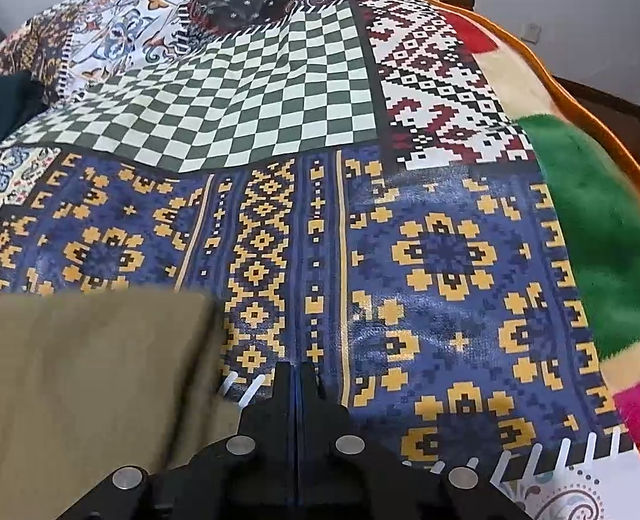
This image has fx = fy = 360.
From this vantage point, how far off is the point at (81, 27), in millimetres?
approximately 353 millimetres
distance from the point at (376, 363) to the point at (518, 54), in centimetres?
approximately 24.0 centimetres
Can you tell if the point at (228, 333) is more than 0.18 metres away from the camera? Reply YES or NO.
NO
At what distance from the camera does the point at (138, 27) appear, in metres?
approximately 0.337 metres
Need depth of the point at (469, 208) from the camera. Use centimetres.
approximately 14.0 centimetres
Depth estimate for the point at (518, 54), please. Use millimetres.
approximately 199 millimetres
